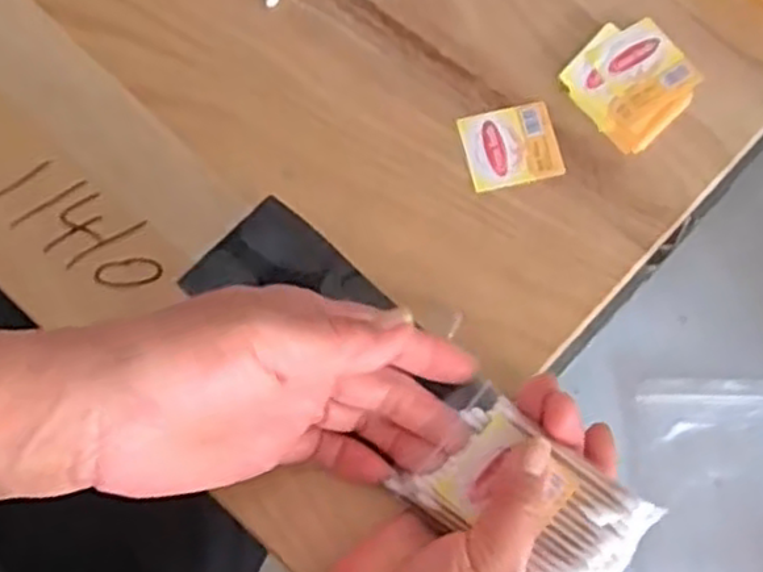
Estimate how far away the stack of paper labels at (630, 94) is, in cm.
40.9
